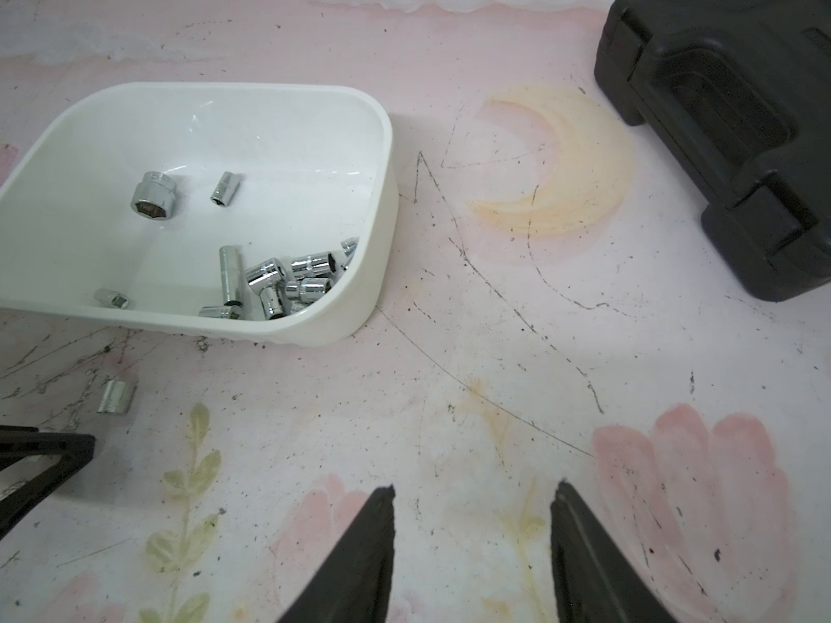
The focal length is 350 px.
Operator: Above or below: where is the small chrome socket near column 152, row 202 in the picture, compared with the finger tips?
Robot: above
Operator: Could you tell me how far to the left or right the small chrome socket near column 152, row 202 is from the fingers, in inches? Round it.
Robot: 10 inches to the left
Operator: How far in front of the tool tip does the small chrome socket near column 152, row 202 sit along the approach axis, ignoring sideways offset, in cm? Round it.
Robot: around 21 centimeters
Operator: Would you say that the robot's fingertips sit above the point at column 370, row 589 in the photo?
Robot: yes
